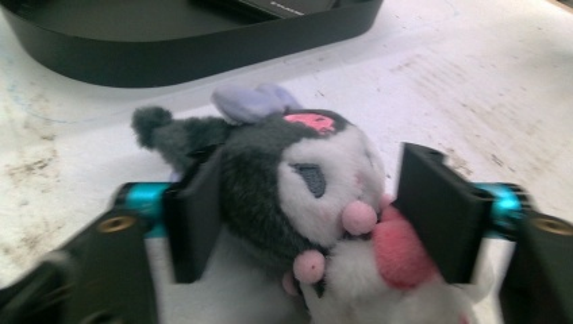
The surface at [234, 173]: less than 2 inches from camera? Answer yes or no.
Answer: No
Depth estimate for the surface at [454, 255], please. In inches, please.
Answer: 2.7 inches
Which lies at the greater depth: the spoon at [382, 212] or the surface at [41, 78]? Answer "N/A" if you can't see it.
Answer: N/A
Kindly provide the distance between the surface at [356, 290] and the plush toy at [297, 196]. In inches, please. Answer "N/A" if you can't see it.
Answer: 1.2 inches
